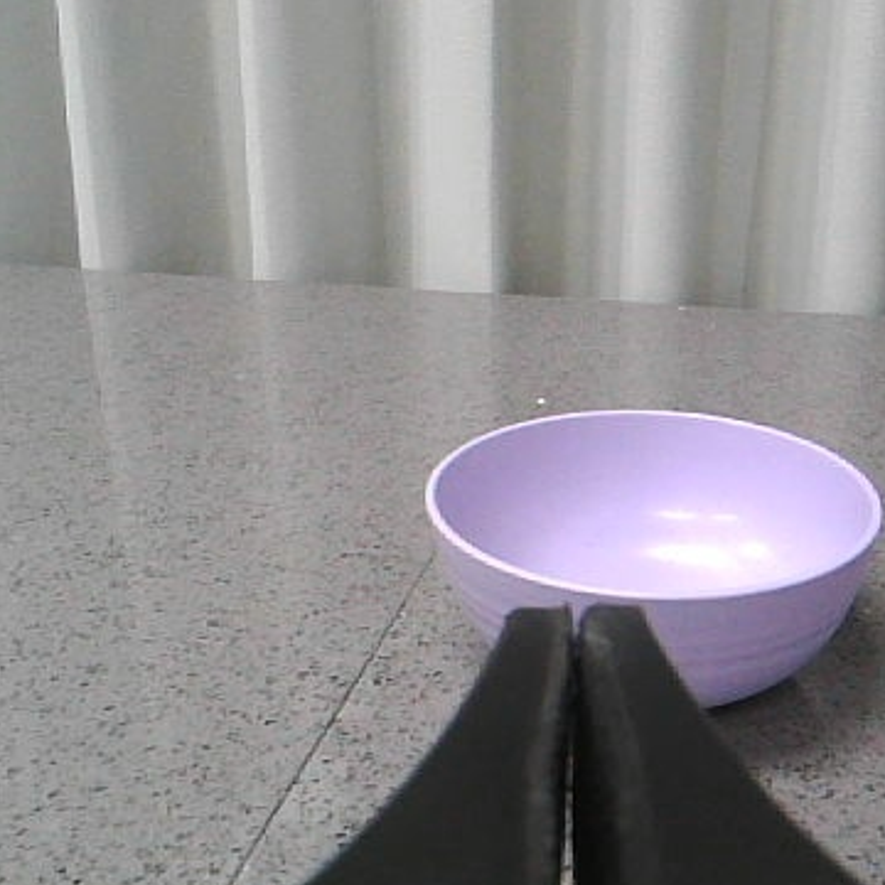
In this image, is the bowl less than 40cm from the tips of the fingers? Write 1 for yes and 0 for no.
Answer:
1
